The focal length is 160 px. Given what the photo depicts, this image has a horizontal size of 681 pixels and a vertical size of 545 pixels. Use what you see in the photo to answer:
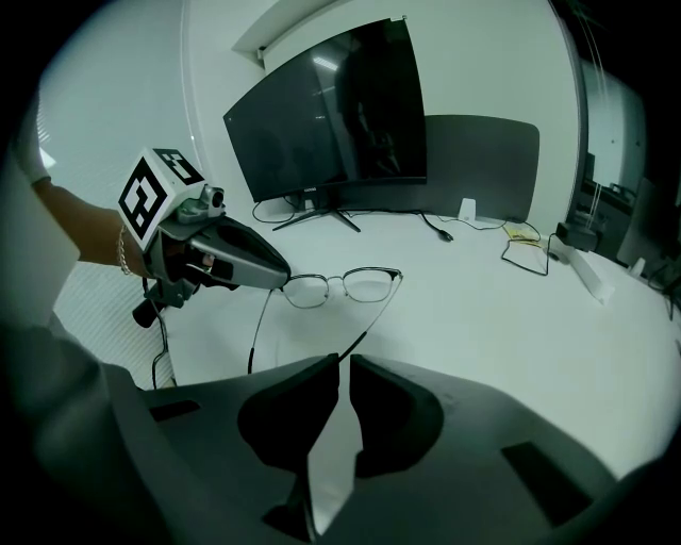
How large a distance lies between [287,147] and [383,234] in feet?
1.217

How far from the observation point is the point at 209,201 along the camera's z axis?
0.436 ft

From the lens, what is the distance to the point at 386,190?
436 millimetres

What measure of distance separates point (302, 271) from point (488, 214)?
1.559 ft

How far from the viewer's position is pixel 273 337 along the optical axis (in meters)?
0.189

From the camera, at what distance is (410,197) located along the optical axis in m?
0.416

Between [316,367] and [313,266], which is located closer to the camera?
[316,367]

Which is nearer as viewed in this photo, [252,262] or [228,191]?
[252,262]

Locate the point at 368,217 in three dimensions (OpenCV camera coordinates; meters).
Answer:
(0.077, -0.172, 0.470)

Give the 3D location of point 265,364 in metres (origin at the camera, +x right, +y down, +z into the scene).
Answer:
(-0.088, 0.102, 0.160)

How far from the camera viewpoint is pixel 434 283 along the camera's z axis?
0.210 metres

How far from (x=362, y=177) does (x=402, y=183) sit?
0.099m

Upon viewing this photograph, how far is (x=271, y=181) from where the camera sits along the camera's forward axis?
48.3 cm

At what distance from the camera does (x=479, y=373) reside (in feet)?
0.350

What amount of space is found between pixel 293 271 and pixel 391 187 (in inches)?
14.23

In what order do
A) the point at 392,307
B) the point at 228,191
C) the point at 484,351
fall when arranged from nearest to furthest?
the point at 484,351 < the point at 392,307 < the point at 228,191

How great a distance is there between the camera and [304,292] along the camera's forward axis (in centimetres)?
24.9
